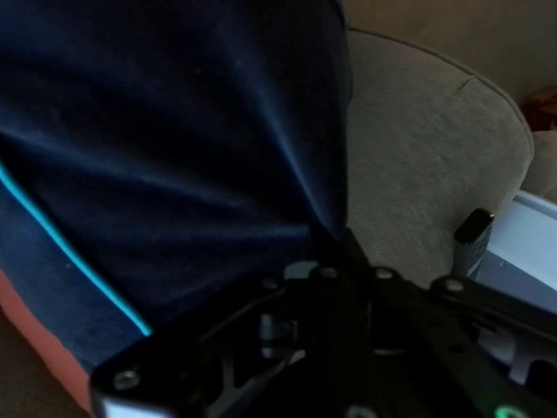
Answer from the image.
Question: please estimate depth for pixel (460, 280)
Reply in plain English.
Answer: The estimated depth of pixel (460, 280) from the camera is 4.9 in.

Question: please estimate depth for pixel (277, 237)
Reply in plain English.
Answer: The estimated depth of pixel (277, 237) from the camera is 6.2 in.

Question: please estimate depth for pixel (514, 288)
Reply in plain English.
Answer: The estimated depth of pixel (514, 288) from the camera is 28.4 in.

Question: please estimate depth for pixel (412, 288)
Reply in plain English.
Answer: The estimated depth of pixel (412, 288) from the camera is 4.9 in.

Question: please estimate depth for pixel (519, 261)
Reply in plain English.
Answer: The estimated depth of pixel (519, 261) from the camera is 28.0 in.

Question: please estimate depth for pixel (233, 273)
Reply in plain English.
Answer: The estimated depth of pixel (233, 273) from the camera is 6.4 in.

